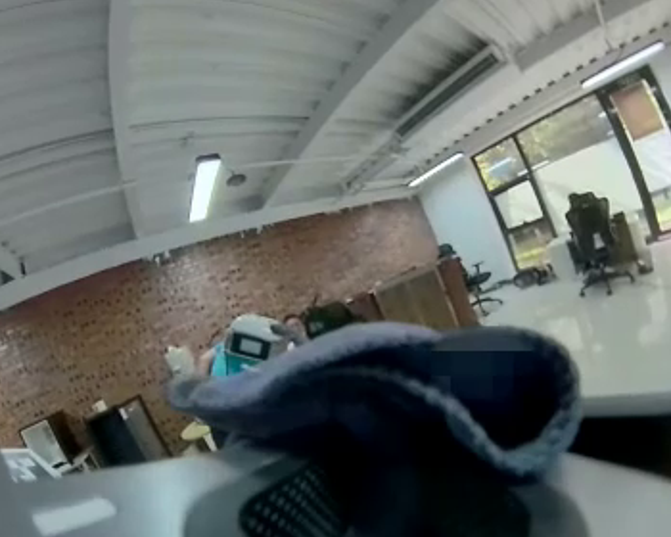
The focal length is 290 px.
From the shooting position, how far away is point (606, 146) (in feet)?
10.039

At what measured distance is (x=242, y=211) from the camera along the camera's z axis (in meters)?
4.071

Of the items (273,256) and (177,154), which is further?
(273,256)

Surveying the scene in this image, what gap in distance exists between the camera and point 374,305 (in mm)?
2884

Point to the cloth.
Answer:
[405, 394]

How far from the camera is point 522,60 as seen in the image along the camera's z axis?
7.830 feet

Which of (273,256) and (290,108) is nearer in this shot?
(290,108)

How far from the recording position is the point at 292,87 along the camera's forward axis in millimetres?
2239

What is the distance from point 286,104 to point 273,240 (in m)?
2.057

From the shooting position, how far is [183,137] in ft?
7.563

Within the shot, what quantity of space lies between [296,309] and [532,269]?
3820 mm

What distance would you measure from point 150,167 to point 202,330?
193.7 cm

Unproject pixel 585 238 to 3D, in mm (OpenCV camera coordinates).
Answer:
(2647, -366, 2383)

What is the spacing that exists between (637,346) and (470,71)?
2761 millimetres

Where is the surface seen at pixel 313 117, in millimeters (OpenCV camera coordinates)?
(-248, -1474, 2713)

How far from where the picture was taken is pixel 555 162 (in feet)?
12.469

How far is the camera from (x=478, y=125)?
4.285m

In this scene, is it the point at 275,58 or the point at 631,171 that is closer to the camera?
the point at 275,58
